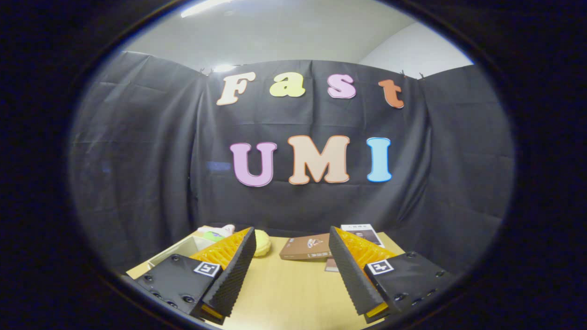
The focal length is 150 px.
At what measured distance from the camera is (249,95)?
0.918 meters

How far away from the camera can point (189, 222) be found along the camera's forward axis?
84.4cm

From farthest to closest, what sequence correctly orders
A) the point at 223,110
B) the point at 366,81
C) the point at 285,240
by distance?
1. the point at 223,110
2. the point at 366,81
3. the point at 285,240

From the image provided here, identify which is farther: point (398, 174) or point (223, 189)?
point (223, 189)

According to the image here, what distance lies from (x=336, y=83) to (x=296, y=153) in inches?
23.68

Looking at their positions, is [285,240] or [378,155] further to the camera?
[378,155]

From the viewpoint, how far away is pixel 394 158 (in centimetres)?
80.7

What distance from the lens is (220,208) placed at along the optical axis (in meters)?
0.941

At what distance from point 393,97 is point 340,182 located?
782 mm

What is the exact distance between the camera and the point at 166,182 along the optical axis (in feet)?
2.324

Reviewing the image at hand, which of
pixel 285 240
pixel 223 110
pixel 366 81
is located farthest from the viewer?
pixel 223 110

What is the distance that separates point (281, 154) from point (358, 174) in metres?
0.479

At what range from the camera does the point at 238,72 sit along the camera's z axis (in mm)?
926

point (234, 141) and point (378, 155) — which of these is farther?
point (234, 141)

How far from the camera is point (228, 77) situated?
0.936 m

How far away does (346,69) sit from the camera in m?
0.827

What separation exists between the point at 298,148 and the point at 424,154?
85.6cm

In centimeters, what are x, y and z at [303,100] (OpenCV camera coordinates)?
(5.9, -45.5, 86.9)

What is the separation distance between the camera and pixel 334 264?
45.8 centimetres

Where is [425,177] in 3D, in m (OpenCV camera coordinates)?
(0.885, 0.082, 0.740)

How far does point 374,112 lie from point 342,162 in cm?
43.3

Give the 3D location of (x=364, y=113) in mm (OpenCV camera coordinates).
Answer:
(435, -374, 826)

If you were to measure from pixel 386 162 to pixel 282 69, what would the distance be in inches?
39.23
